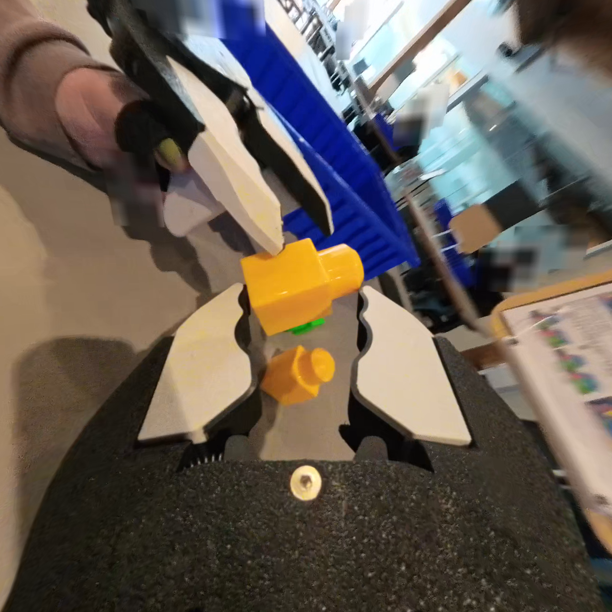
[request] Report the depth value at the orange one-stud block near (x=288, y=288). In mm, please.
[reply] Around 118 mm.
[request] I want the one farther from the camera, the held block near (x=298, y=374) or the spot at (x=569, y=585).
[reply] That would be the held block near (x=298, y=374).
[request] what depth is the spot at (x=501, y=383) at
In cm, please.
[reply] About 308.2 cm from the camera.
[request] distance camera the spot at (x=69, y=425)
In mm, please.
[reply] It's 124 mm away.
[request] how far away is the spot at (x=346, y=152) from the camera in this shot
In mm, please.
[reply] About 525 mm.
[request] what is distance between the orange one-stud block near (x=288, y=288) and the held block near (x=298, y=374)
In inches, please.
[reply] Just about 4.0 in.
